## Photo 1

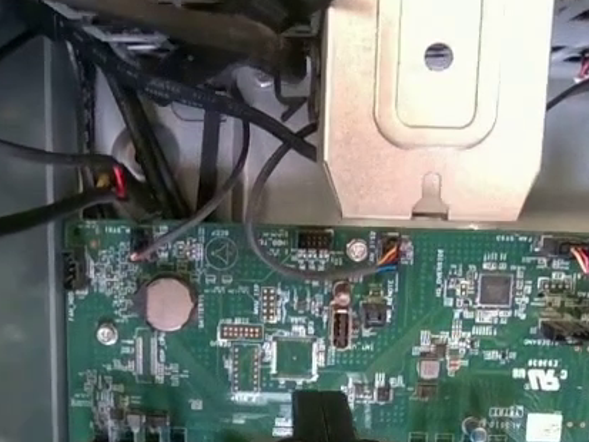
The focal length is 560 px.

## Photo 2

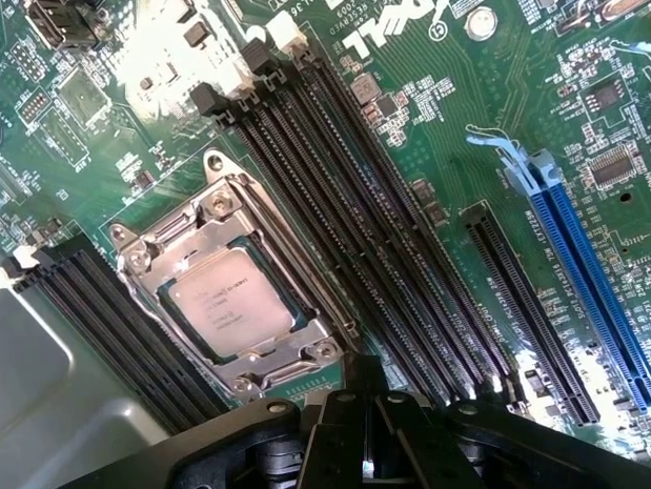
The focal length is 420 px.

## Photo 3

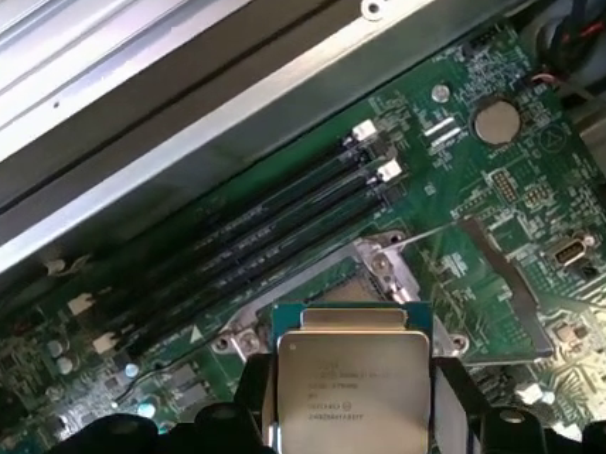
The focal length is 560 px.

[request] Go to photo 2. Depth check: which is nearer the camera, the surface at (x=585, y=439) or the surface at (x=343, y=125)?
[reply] The surface at (x=343, y=125)
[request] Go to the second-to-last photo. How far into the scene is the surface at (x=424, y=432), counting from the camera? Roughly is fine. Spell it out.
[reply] Eighty-nine millimetres
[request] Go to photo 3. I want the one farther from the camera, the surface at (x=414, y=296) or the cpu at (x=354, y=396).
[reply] The surface at (x=414, y=296)
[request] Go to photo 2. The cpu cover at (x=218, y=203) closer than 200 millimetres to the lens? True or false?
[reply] True
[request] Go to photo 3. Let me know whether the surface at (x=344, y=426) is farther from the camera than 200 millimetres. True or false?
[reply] False
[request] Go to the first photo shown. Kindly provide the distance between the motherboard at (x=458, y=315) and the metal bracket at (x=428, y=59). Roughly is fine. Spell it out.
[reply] One hundred fifteen millimetres
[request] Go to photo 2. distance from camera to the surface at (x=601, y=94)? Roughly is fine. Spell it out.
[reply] One hundred twelve millimetres
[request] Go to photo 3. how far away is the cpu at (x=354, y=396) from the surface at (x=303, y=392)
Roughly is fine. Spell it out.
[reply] Thirteen millimetres
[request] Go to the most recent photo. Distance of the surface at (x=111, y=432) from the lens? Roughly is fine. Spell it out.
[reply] Ninety-nine millimetres
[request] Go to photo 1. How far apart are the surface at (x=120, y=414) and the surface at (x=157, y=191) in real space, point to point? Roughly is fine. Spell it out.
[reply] Eighty-eight millimetres
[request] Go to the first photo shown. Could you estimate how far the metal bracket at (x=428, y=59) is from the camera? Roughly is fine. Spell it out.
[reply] One hundred twenty-four millimetres
